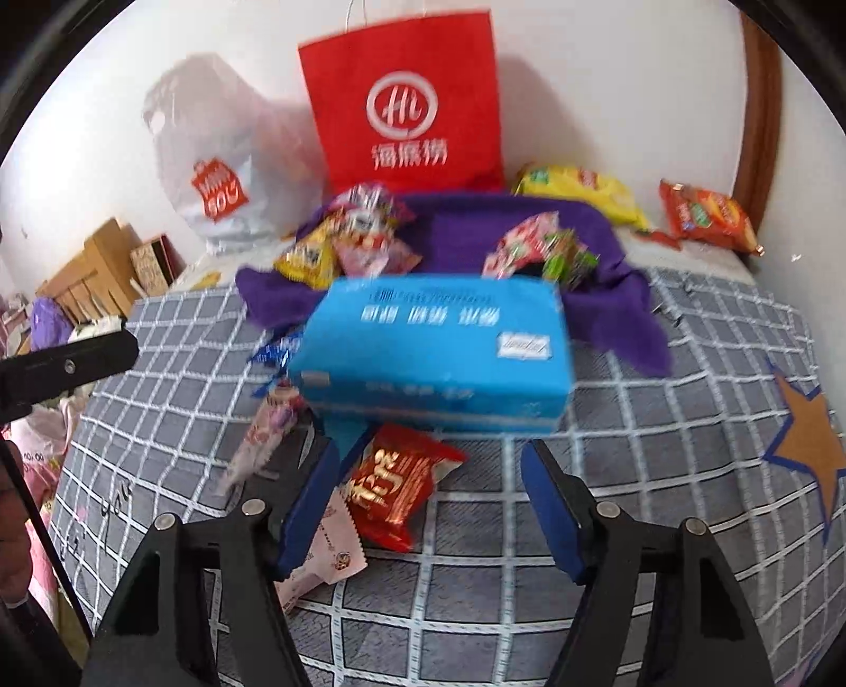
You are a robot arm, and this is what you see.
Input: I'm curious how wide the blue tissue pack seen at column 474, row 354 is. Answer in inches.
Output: 3.7 in
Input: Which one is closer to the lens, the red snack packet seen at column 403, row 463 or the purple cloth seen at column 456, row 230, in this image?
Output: The red snack packet
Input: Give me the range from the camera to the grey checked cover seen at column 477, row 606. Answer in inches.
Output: 4.8 in
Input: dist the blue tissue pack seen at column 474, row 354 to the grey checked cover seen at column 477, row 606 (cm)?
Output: 12.8 cm
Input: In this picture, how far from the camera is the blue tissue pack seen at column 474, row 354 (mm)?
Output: 162 mm
